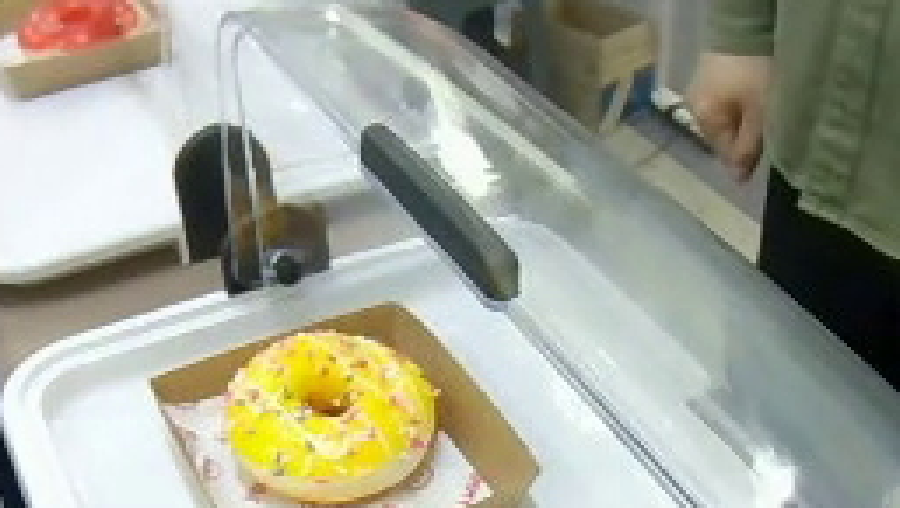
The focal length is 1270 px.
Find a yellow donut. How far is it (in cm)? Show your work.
Position in the image: (330, 411)
Edges: (229, 416), (432, 416)
Apparent span = 432 − 229 = 203 px
Actual span ≈ 8.9 cm
Distance = focal length × actual span / apparent span = 1270 × 8.9 / 203 = 55.7 cm
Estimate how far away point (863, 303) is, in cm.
76.5
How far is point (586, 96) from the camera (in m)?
2.457
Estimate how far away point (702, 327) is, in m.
0.367
